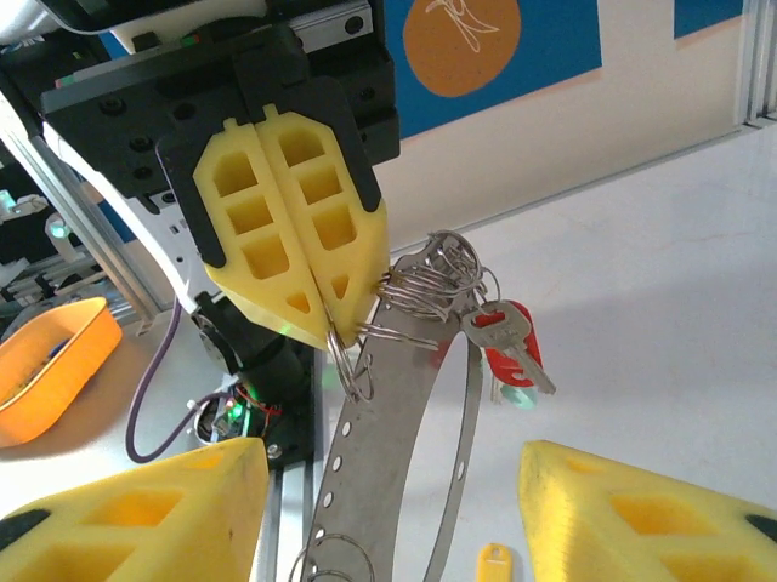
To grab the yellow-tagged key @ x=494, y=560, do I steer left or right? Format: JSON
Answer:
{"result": "right"}
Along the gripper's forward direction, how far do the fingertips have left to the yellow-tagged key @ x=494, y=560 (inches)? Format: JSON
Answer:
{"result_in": 5.2}
